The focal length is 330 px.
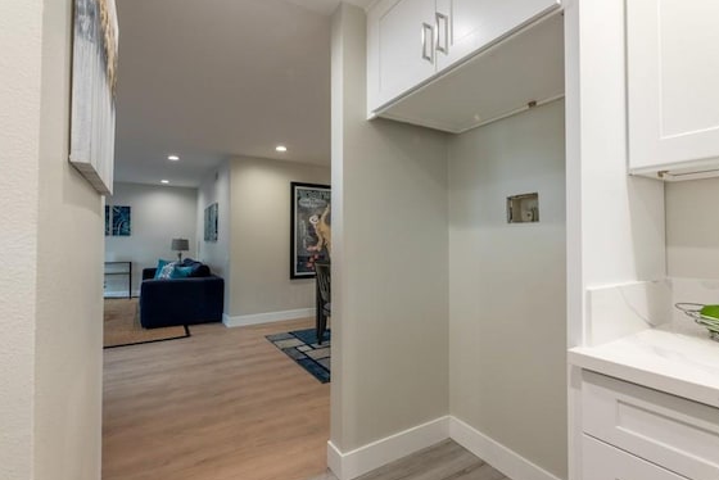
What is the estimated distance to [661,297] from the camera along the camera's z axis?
3.75 feet

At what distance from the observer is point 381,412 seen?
1.77m

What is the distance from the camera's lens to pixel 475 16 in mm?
1187

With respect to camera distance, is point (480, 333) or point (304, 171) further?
point (304, 171)

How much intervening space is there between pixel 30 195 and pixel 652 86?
4.78ft

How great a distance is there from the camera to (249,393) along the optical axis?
264 cm

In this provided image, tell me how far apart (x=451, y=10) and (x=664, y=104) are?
0.76m

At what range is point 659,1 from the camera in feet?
3.29

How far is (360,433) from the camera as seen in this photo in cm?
170

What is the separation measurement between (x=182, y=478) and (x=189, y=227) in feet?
22.8

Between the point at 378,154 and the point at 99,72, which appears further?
the point at 378,154

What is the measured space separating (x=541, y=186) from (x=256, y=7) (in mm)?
1699

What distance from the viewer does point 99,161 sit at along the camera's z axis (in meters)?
0.86

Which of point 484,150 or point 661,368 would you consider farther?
point 484,150

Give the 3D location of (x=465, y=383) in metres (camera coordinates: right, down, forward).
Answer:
(0.61, 0.84, 1.94)

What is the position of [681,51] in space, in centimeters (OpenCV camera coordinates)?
(88, -51, 96)

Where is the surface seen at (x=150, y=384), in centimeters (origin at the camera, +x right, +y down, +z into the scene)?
(-179, 124, 276)

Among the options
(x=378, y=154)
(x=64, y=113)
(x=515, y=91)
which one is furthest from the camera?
(x=378, y=154)

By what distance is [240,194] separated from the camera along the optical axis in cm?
476

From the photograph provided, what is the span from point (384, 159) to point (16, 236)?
1.56 metres

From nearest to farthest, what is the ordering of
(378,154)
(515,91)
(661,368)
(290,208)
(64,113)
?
(64,113) < (661,368) < (515,91) < (378,154) < (290,208)

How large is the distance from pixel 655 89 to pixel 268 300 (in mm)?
4698

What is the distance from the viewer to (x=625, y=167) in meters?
1.06
